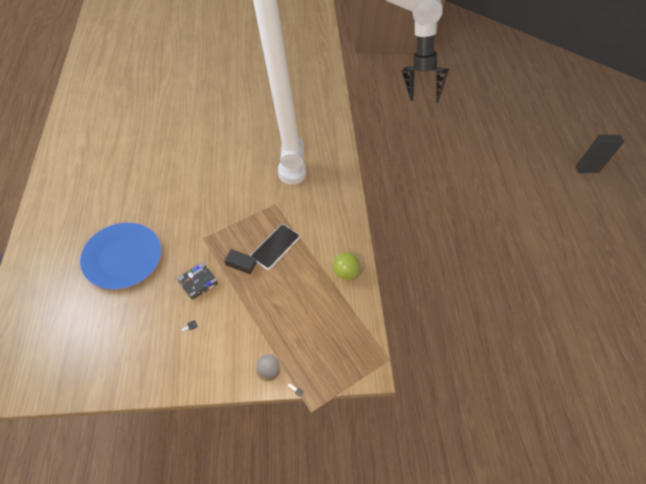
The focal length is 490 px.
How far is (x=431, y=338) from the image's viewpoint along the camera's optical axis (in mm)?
2295

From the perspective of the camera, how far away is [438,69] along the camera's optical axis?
1.290 metres

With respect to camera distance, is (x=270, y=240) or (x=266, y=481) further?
(x=266, y=481)

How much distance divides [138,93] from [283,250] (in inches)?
34.43

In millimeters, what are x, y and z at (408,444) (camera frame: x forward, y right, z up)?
(2034, 356, -846)

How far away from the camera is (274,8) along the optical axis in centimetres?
112.0

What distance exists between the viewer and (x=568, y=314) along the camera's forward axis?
2409 millimetres

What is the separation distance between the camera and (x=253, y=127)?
5.717 ft

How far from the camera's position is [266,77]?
1891 millimetres

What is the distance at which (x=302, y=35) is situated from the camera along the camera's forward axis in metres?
2.048

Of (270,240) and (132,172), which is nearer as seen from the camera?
(270,240)

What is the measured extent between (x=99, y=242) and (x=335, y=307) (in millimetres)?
721

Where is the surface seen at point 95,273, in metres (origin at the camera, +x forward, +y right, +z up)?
(1.379, -0.644, -0.090)

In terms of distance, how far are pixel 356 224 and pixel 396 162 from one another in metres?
1.441

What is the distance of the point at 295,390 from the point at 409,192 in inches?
68.93

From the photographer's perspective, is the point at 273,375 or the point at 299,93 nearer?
the point at 273,375

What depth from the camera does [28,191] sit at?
153.1 centimetres
